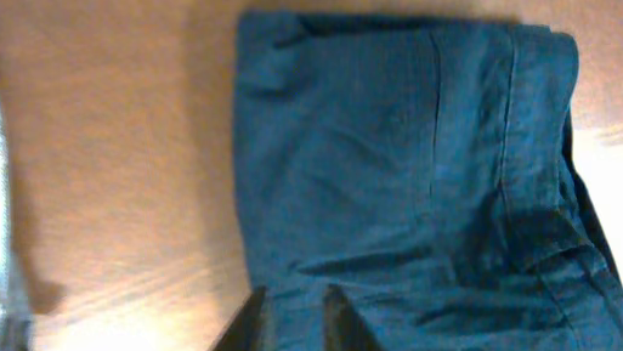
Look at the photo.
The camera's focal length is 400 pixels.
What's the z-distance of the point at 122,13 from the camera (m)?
Approximately 0.28 m
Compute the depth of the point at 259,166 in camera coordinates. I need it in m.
Approximately 0.29 m
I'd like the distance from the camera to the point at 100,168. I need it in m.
Approximately 0.30 m
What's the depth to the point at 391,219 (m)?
Approximately 0.30 m
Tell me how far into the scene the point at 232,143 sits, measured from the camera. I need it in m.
Approximately 0.31 m
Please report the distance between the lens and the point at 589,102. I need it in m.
Approximately 0.34 m
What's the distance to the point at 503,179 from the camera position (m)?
Approximately 0.30 m
